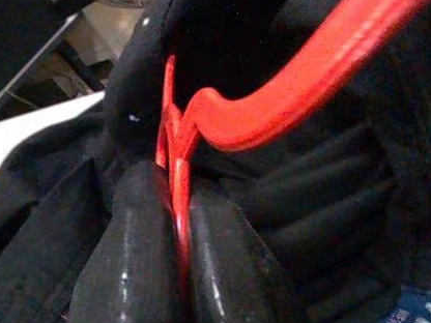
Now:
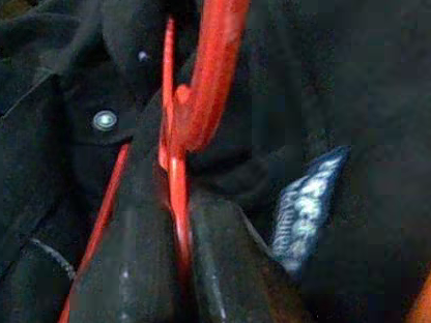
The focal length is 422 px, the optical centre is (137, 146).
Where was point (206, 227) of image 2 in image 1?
on the gripper
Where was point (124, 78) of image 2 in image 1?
hidden
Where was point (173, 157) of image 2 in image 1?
on the gripper
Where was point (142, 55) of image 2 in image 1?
hidden
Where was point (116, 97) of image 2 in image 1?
hidden
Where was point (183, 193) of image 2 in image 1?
on the gripper
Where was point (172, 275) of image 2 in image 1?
on the gripper
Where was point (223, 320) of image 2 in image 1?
on the gripper
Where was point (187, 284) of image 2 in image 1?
on the gripper
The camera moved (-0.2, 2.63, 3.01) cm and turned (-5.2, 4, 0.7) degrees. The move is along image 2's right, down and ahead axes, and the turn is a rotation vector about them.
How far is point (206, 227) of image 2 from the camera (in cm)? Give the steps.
Match in image 1: it moves with the camera, so can't triangulate
Estimated depth: about 6.4 cm
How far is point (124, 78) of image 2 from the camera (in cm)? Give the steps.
Match in image 1: hidden, so can't triangulate
Estimated depth: about 13.2 cm
